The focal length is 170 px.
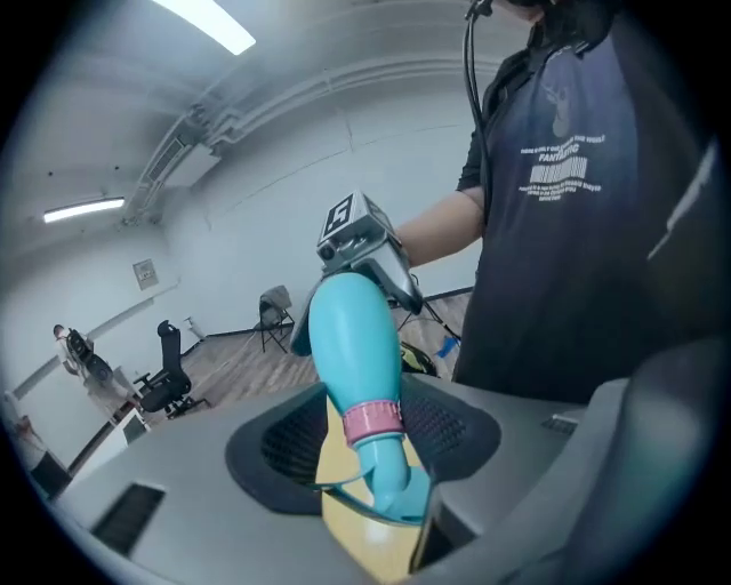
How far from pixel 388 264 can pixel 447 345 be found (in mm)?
1945

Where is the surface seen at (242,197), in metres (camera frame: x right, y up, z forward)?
(-2.184, 1.659, 2.465)

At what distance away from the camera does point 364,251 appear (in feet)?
0.708

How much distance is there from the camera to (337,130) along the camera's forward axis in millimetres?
1988

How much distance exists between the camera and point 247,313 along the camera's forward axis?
3378mm

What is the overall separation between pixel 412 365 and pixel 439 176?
2.492 meters

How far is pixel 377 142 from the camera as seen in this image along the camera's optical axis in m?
2.023

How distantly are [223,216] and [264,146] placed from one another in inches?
59.90

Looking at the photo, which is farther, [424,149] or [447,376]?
[424,149]

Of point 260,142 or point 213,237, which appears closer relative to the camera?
point 260,142

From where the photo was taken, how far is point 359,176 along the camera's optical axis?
224.0cm

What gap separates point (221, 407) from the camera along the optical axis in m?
1.555

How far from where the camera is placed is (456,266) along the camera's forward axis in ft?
8.482

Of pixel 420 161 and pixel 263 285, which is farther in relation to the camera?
pixel 263 285

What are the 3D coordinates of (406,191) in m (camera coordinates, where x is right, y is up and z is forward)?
(0.582, 1.431, 2.260)

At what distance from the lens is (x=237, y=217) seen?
102.91 inches

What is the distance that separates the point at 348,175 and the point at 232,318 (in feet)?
12.960
